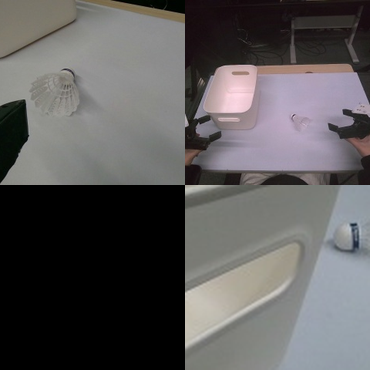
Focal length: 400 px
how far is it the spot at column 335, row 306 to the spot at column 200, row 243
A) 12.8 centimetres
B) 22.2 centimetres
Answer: B) 22.2 centimetres
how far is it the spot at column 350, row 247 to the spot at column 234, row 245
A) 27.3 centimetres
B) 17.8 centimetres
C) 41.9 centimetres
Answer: A) 27.3 centimetres
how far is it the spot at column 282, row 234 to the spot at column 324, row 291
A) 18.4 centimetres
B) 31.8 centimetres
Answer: A) 18.4 centimetres
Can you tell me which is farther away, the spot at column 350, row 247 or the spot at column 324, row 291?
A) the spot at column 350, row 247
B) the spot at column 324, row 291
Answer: A) the spot at column 350, row 247
